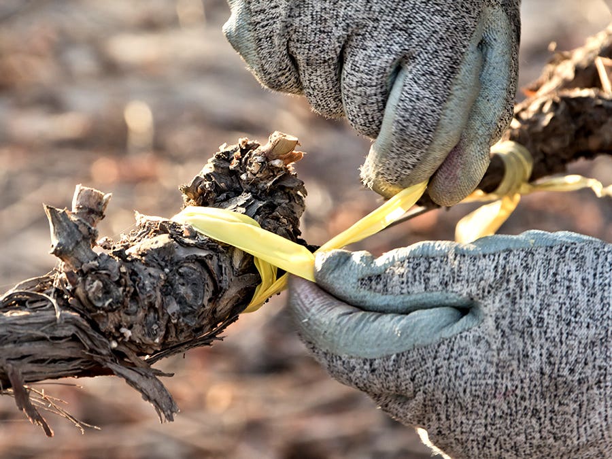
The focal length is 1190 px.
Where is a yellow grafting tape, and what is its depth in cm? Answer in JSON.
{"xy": [284, 247], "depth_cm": 49.3}
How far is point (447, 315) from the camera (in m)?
0.47
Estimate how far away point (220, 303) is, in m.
0.49
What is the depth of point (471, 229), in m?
0.64
